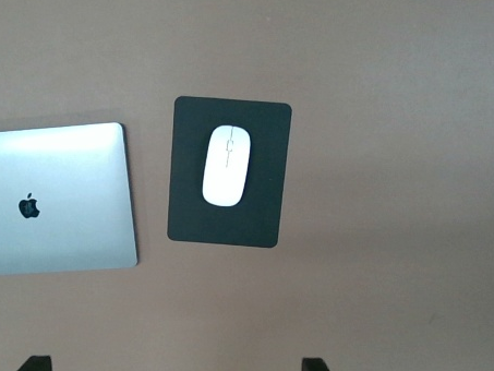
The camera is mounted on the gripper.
[request] What's the overall length of the white mouse @ (x=229, y=143)? In cm, please.
[reply] close to 11.1 cm
[request] Estimate the white mouse @ (x=229, y=143)'s real width, not how big it looks in the image. In cm, please.
[reply] Around 5.6 cm, I'd say.
